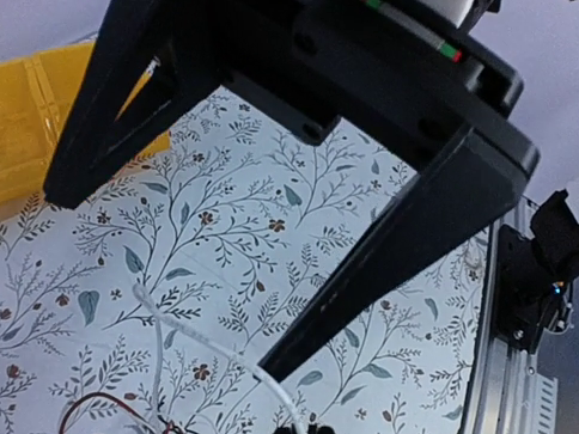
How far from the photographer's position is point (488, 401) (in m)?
0.358

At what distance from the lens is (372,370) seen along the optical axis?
1.160 feet

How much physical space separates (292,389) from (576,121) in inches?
22.60

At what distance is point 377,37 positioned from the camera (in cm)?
9.0

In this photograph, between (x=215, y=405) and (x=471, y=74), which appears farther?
(x=215, y=405)

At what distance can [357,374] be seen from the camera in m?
0.346

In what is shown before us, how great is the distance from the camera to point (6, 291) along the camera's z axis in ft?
0.987

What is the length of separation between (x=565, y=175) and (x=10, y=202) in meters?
0.796

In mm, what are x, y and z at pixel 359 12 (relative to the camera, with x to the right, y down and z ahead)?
(17, -51, 92)

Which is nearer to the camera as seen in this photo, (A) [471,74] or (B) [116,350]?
(A) [471,74]

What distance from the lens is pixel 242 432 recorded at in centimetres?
28.8

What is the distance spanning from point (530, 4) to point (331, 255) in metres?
0.442

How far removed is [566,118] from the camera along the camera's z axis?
0.525 m

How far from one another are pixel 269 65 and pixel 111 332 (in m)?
0.271

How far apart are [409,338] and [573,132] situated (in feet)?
1.471

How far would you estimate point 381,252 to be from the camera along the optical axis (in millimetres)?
89

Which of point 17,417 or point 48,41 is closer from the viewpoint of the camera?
point 17,417

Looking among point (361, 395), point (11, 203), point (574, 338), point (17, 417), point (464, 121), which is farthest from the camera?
point (574, 338)

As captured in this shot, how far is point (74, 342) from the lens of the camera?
295 millimetres

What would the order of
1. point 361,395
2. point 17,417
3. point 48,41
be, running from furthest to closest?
point 48,41
point 361,395
point 17,417

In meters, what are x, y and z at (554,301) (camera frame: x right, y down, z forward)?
(0.358, 0.112, 0.464)

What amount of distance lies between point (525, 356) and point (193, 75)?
462 millimetres

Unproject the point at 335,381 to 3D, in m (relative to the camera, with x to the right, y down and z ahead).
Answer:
(0.040, 0.145, 0.337)
